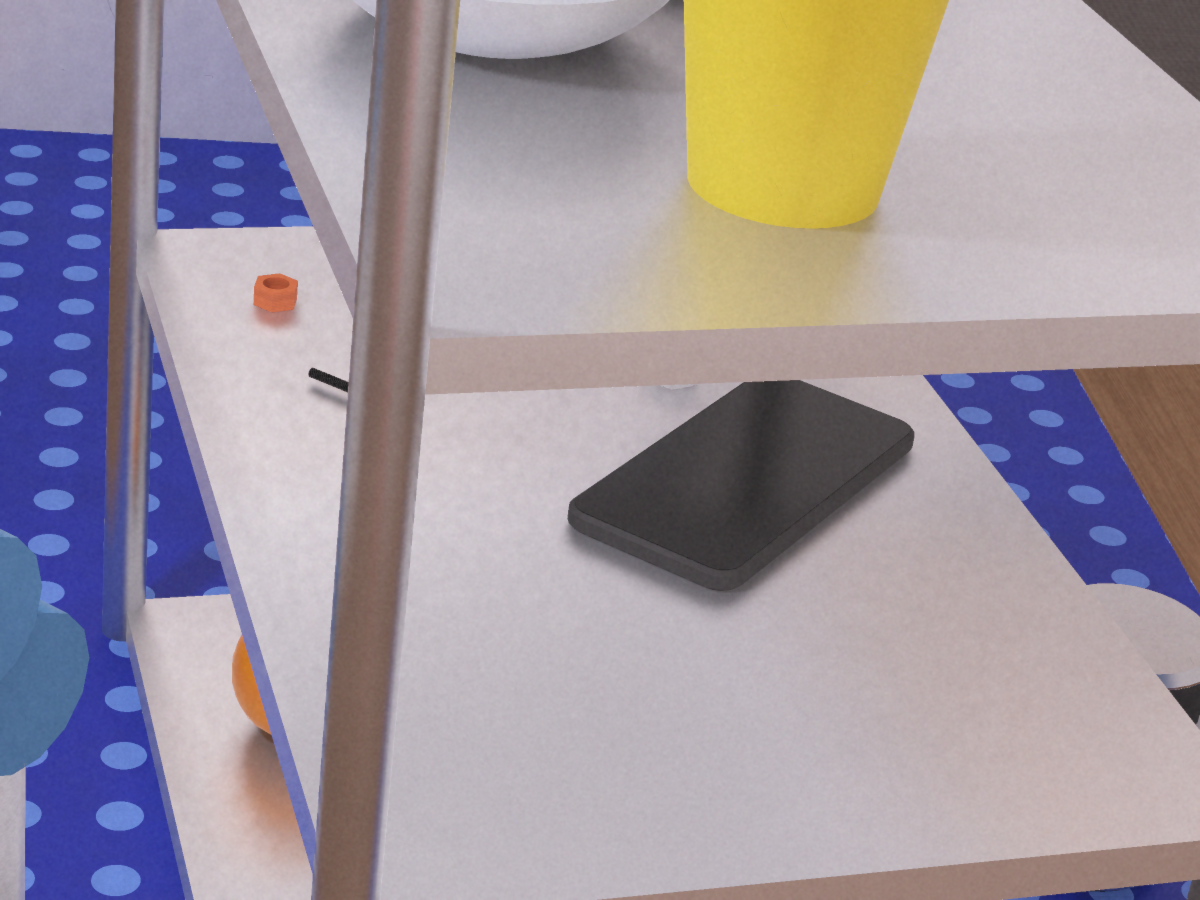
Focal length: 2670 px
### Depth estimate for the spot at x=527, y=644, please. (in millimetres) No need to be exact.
867 millimetres

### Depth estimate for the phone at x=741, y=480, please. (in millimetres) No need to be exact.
958 millimetres

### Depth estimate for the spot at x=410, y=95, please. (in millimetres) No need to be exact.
606 millimetres

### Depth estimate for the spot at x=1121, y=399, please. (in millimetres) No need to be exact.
3265 millimetres

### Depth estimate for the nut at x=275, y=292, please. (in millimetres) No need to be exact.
1046 millimetres

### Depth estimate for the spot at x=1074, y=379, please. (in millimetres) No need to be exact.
1517 millimetres

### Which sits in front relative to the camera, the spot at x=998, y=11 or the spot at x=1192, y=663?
The spot at x=998, y=11

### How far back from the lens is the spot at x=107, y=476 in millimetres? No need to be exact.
1151 millimetres

